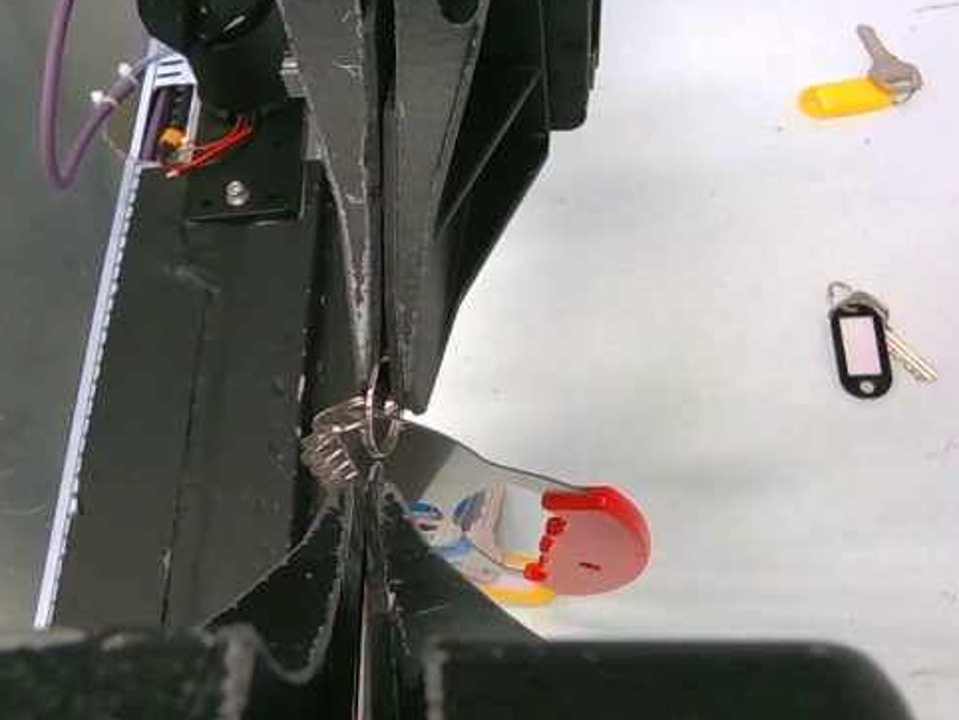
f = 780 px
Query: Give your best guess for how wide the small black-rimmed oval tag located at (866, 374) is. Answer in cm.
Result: 2.2 centimetres.
